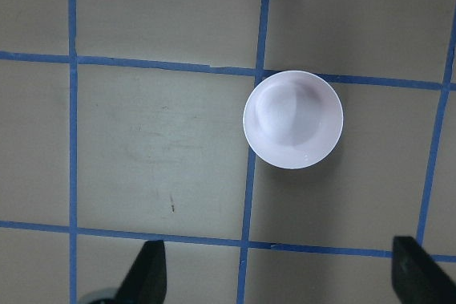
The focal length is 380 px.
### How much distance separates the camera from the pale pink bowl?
Approximately 480 mm.

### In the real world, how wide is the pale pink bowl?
Approximately 118 mm.

